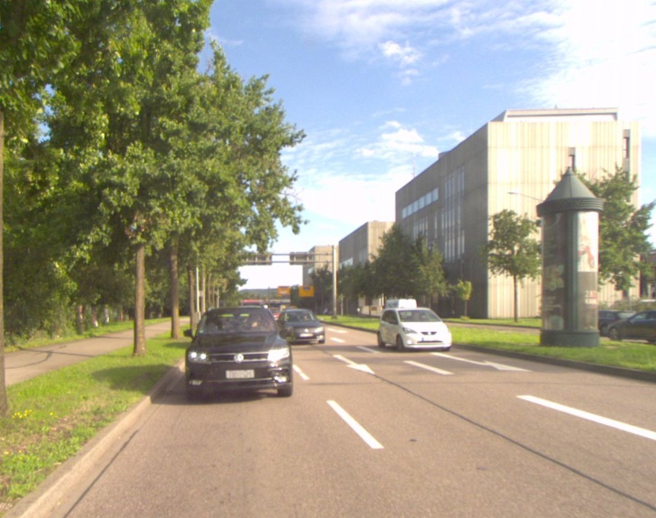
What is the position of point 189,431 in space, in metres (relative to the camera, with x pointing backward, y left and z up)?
(-7.13, 1.97, -2.41)

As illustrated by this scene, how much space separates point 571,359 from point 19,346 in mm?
17143

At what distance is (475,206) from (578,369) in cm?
6311

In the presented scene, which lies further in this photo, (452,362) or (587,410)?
(452,362)

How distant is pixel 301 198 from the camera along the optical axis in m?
24.6

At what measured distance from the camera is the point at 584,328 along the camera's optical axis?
1687 cm

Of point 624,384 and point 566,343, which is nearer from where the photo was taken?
point 624,384

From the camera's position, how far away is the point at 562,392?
10437 millimetres

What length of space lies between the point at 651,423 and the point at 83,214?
1239 cm

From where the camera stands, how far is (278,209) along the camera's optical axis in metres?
24.7

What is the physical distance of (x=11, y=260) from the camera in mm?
18778

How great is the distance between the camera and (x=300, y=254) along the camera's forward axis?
51.7 meters

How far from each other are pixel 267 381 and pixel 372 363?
304 inches

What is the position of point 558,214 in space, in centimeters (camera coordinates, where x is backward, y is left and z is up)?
(-1737, -641, 116)

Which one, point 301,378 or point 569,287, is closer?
point 301,378

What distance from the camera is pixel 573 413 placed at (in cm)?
859

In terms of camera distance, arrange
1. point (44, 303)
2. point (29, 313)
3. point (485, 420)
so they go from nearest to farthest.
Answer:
point (485, 420)
point (29, 313)
point (44, 303)

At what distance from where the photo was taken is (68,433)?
240 inches

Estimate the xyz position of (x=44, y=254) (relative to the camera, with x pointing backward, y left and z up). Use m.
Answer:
(-14.88, 8.49, 0.19)

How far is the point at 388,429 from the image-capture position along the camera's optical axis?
7.42 meters

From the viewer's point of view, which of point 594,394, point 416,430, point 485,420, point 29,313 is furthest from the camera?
point 29,313

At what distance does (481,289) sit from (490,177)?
1338 centimetres

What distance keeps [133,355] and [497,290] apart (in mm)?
57953
